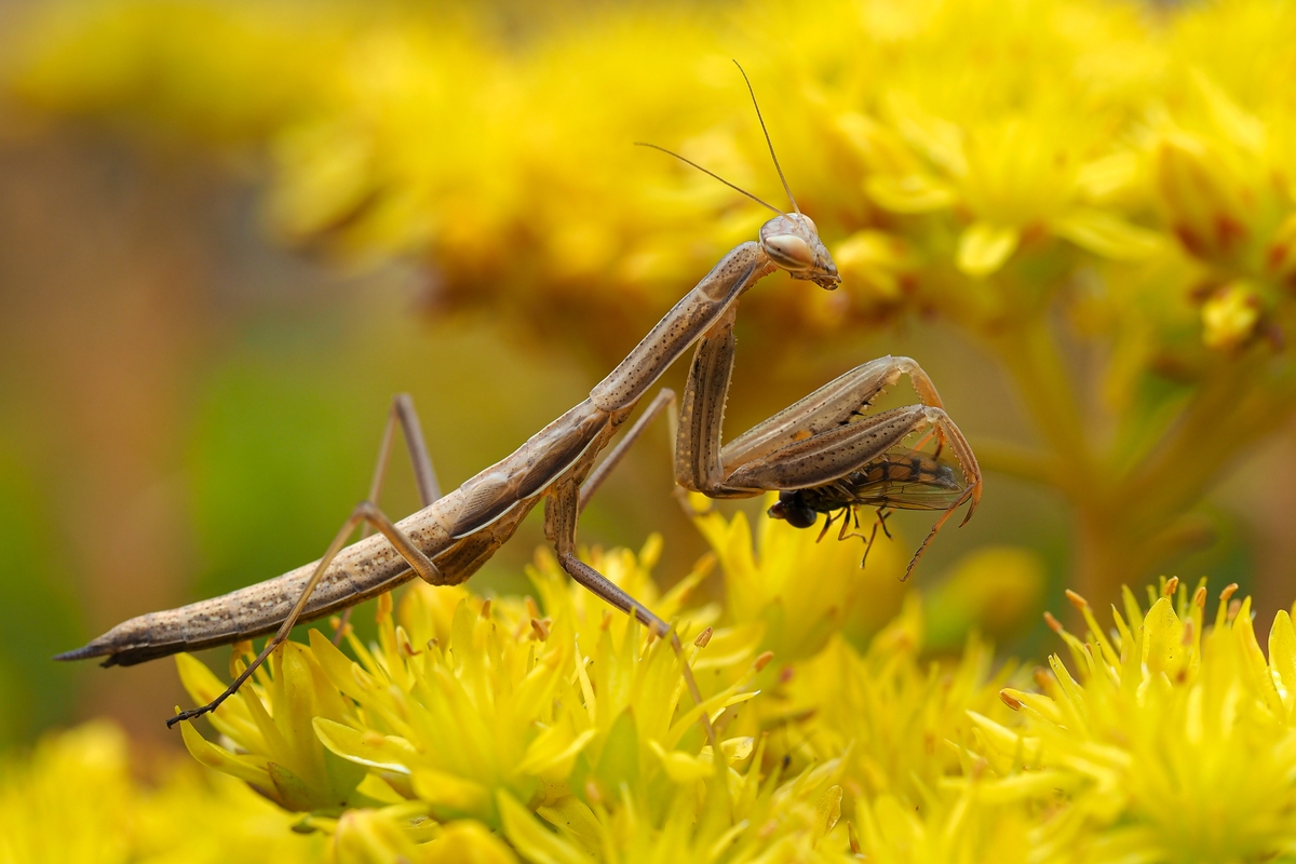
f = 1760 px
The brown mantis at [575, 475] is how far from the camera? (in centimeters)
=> Its depth is about 9.4 cm.
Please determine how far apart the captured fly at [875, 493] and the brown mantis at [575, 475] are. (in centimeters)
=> Estimated: 1.7 cm.
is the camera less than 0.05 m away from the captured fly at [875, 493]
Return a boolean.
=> false
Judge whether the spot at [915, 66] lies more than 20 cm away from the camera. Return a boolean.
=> false
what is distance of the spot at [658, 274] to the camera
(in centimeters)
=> Its depth is about 10.3 cm.
